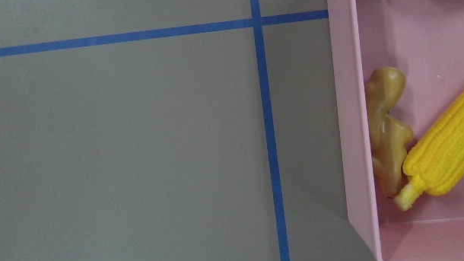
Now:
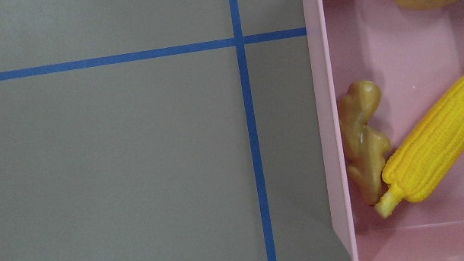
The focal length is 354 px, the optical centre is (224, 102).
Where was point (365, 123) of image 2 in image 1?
[387, 112]
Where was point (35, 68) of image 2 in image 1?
[41, 43]
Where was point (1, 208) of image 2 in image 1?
[3, 189]
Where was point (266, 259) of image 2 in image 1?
[278, 249]
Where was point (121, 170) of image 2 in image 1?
[129, 153]
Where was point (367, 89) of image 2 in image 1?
[391, 76]
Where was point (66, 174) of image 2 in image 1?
[72, 156]
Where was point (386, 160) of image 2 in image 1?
[407, 151]
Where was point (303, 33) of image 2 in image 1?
[324, 16]
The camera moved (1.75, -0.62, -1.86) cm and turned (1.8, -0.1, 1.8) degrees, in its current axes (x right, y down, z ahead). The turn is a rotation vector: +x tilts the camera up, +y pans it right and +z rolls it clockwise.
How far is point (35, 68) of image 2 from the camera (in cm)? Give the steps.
Same point in image 1: (41, 43)
Lens distortion: small
With the camera's turn undone = (41, 43) rotated by (-1.8, 0.1, -1.8) degrees = (41, 60)
Shift in y = 60 − 68 = -8 px, too small to triangulate
Depth ≈ 43.0 cm
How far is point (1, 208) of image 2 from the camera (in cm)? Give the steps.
Same point in image 1: (3, 189)
Lens distortion: small
With the camera's turn undone = (3, 189) rotated by (-1.8, 0.1, -1.8) degrees = (5, 208)
Shift in x = 5 − 1 = 4 px, too small to triangulate
Depth ≈ 41.5 cm
